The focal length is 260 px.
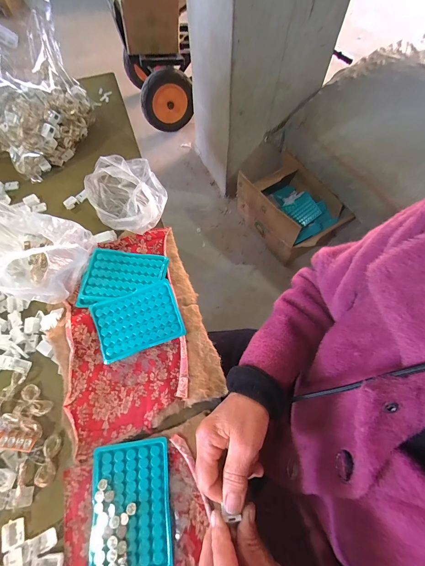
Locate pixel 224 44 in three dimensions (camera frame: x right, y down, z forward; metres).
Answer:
(0.042, -0.821, 0.891)

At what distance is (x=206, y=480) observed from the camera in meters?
0.258

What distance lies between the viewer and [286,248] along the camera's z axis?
3.748 feet

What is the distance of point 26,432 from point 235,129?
1215 millimetres

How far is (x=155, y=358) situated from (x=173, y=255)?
0.602 ft

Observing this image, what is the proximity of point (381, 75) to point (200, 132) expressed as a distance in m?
0.844

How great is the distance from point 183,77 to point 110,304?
1.578 meters

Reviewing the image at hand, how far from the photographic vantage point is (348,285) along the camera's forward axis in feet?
0.964

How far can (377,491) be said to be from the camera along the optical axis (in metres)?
0.242

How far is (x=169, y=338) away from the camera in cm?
39.8

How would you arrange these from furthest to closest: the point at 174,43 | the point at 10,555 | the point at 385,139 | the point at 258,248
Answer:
the point at 174,43, the point at 258,248, the point at 385,139, the point at 10,555

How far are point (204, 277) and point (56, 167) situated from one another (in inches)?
30.09

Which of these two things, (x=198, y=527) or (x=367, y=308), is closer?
(x=367, y=308)

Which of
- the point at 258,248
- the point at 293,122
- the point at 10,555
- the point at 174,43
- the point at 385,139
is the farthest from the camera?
the point at 174,43

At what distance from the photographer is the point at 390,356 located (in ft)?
0.775

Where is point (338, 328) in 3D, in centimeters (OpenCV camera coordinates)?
(13.8, 5.0, 28.2)

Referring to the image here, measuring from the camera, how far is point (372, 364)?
0.260 m

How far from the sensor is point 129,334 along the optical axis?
0.398 meters

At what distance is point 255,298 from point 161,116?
1272 mm

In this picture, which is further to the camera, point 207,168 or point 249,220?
point 207,168

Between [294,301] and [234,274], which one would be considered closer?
[294,301]

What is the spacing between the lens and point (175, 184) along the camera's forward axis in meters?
1.521

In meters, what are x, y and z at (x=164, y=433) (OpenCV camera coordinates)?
(-0.064, 0.203, 0.348)
